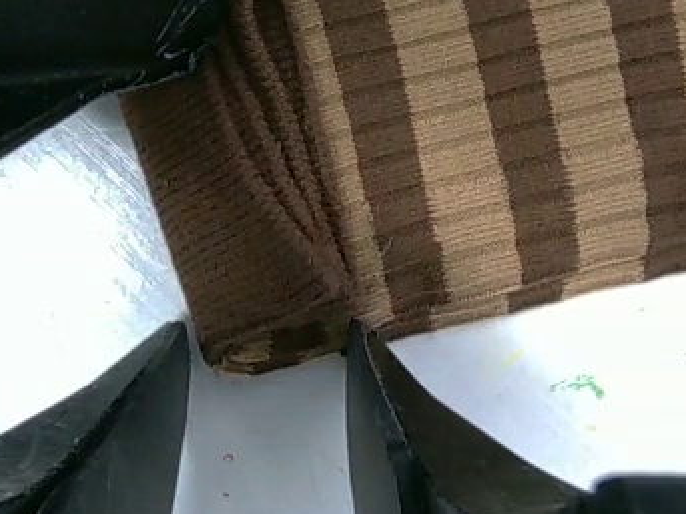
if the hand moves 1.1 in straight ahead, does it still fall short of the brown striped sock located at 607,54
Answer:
Yep.
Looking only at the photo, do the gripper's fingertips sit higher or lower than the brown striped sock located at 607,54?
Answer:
Lower.
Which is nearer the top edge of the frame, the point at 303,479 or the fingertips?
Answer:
The fingertips.
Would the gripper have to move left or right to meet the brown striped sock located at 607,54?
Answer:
right
